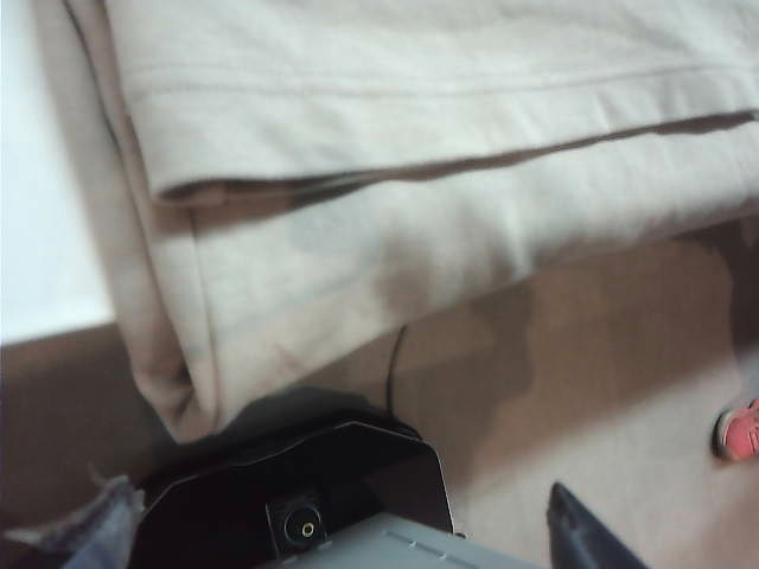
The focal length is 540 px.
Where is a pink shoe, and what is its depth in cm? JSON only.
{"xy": [737, 432], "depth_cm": 134.1}
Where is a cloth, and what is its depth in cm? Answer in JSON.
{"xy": [344, 171], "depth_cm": 13.6}
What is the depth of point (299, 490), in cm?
77.1
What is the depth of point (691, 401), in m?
1.322
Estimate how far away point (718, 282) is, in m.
1.396
